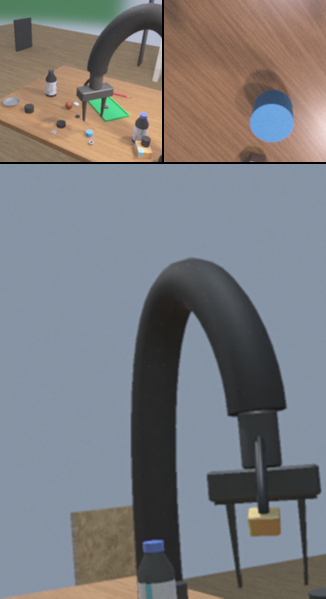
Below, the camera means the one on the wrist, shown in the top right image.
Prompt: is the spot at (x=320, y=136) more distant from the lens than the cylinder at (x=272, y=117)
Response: Yes

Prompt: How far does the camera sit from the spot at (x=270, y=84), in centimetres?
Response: 17.3 cm from the camera.

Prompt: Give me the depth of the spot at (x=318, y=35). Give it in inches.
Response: Somewhere near 6.1 in.

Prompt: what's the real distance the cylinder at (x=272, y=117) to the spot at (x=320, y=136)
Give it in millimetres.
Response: Close to 51 mm.

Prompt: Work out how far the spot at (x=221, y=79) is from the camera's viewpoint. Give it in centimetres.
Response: Around 17.6 cm.

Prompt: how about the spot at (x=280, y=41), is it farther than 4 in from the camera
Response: Yes

